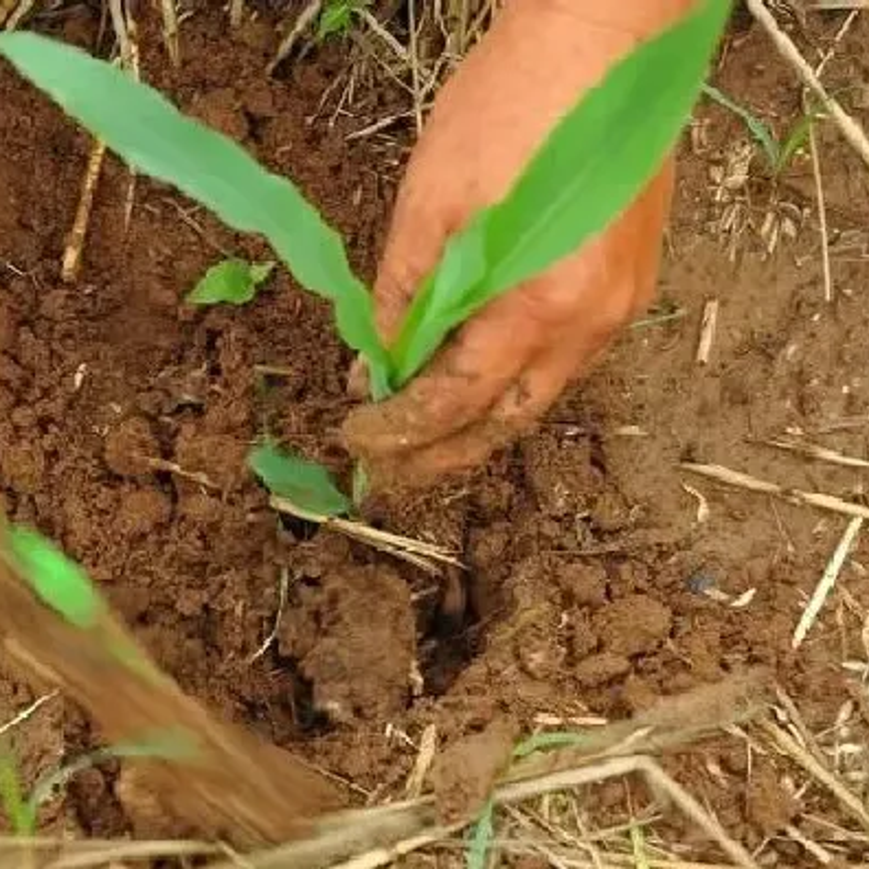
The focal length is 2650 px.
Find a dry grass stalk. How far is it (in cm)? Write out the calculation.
Pixel: (378, 538)
Endpoints: (271, 501), (466, 569)
Size in pixels = √((466 - 271)² + (569 - 501)²) = 207 px
Real size ≈ 7.9 cm
Depth = focal length · real size / size in pixels = 2650 · 7.9 / 207 = 101.1 cm
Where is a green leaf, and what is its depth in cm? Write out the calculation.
Pixel: (202, 176)
Endpoints: (18, 31), (387, 356)
Size in pixels = √((387 - 18)² + (356 - 31)²) = 492 px
Real size ≈ 14.3 cm
Depth = focal length · real size / size in pixels = 2650 · 14.3 / 492 = 77.0 cm
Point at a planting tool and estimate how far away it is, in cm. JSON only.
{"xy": [99, 652], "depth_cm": 85.8}
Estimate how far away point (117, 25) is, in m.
1.077
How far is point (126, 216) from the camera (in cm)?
105.8
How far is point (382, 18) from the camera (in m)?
1.088
